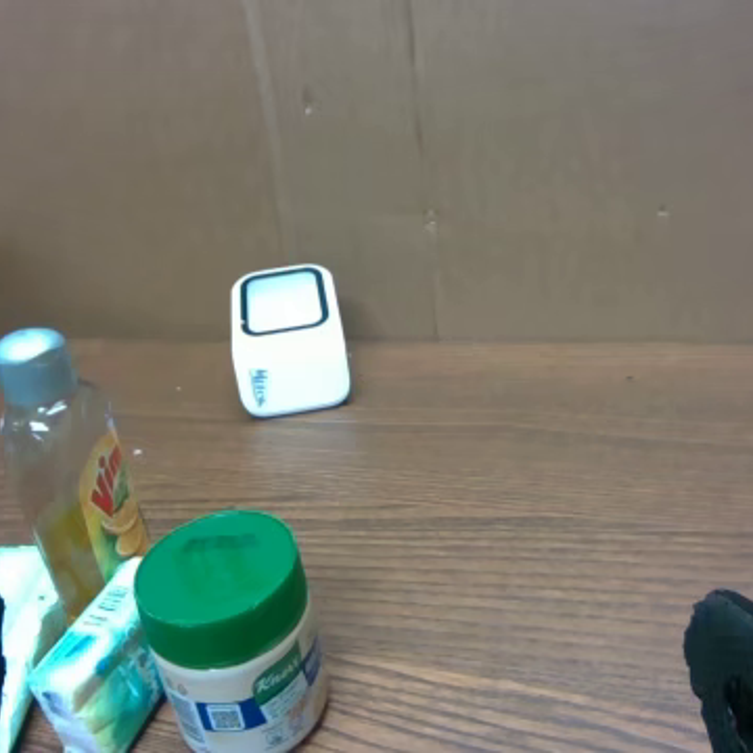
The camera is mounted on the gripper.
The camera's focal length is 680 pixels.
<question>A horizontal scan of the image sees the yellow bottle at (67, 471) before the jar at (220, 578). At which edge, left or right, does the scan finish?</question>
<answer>right</answer>
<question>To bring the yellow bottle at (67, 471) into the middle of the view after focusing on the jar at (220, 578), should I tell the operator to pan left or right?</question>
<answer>left</answer>
